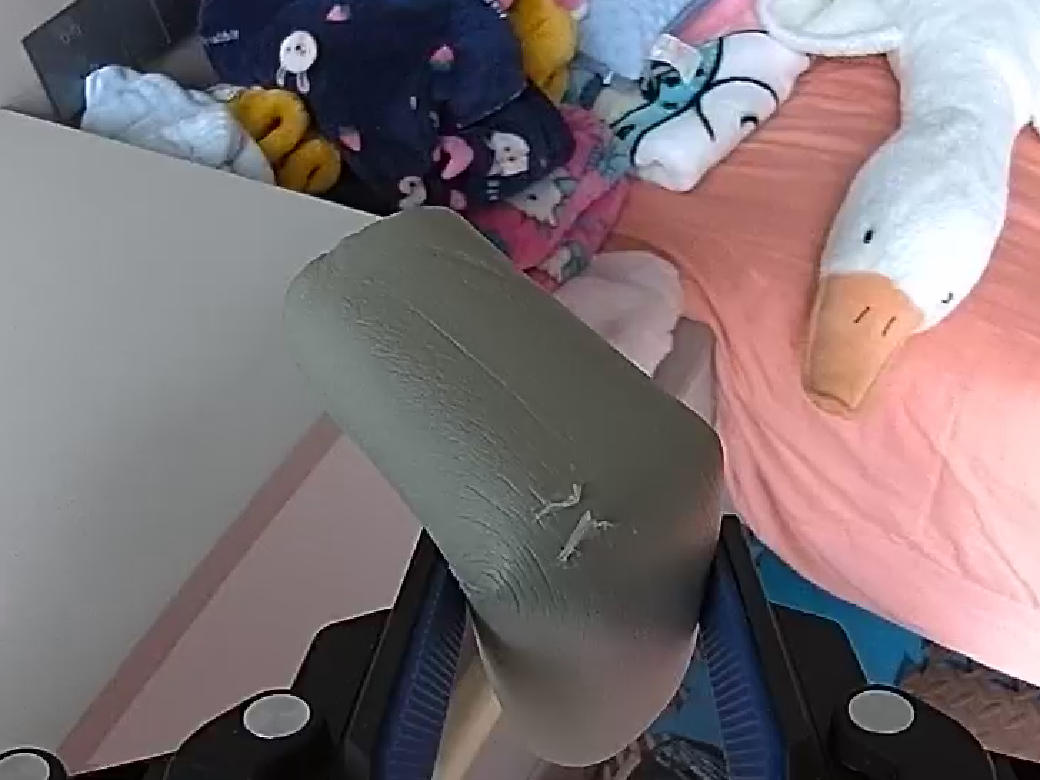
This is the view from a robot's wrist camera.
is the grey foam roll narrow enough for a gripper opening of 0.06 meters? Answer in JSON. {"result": true}
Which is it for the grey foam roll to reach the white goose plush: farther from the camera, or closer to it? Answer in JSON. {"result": "farther"}
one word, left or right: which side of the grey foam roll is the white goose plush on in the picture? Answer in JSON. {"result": "right"}
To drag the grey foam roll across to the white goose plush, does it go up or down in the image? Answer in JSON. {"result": "up"}
